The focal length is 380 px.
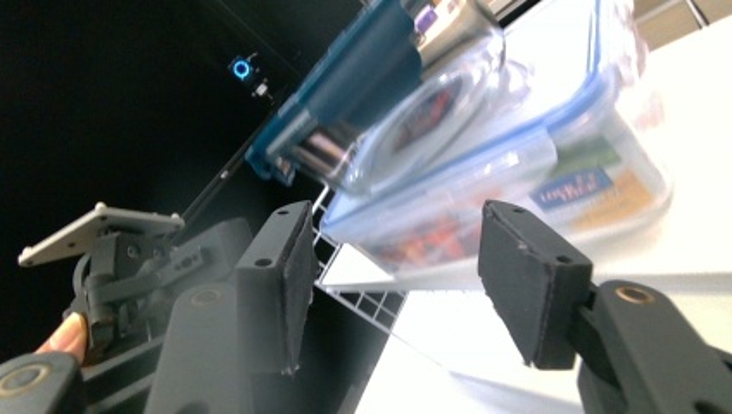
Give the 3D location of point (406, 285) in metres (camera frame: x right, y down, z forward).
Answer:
(0.029, 0.057, 0.268)

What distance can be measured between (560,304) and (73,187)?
1343mm

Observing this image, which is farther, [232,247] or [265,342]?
[232,247]

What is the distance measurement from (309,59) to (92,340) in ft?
4.728

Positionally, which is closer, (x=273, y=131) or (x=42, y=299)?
(x=273, y=131)

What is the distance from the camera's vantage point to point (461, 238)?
20.2 centimetres

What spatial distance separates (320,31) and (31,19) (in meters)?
0.866

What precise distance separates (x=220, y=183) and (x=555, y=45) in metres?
1.261

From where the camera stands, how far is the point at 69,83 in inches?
44.52

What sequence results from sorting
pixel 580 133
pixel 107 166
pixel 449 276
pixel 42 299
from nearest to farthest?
pixel 580 133 → pixel 449 276 → pixel 42 299 → pixel 107 166

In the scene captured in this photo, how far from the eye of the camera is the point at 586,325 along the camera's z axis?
7.0cm

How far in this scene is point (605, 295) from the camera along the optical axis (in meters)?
0.068

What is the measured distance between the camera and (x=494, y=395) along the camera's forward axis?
38.0 centimetres

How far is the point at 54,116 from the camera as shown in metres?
1.093

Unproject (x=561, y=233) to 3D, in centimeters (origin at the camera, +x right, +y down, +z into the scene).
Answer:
(9.0, 1.3, 17.1)

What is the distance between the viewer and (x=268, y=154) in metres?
0.190

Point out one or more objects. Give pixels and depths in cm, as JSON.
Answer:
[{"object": "rectangular box", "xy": [553, 163], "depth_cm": 14.1}]

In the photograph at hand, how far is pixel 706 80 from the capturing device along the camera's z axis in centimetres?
17.7
